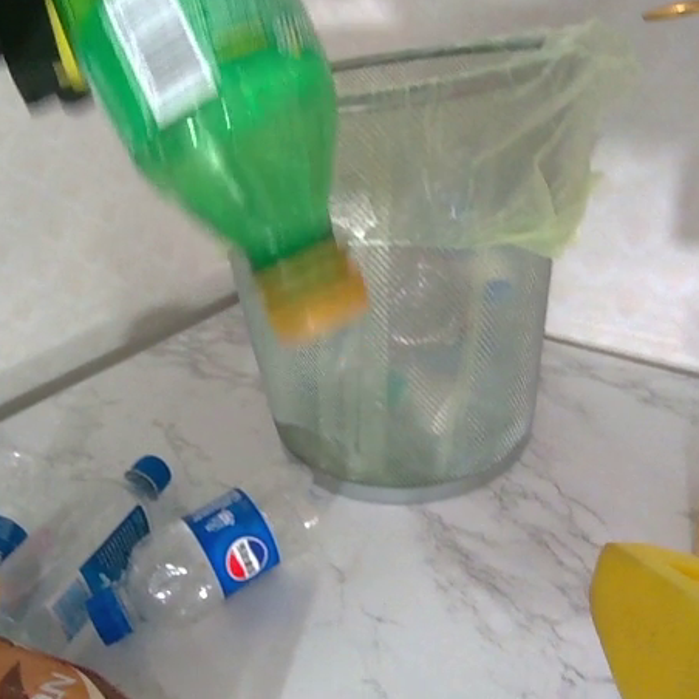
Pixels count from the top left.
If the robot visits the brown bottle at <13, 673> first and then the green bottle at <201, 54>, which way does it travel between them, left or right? right
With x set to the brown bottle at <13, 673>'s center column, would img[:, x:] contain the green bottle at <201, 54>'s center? yes
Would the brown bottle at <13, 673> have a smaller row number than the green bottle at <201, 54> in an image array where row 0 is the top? no
